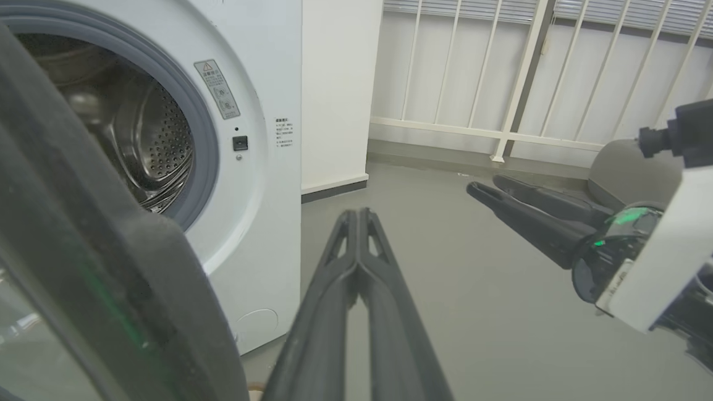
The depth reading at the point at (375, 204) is 1.341 metres.
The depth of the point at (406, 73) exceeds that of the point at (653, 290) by 1.667 metres.
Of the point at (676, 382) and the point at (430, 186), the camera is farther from the point at (430, 186).
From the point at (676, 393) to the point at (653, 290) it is 0.903 metres.
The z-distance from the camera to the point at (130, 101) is 0.675 metres.
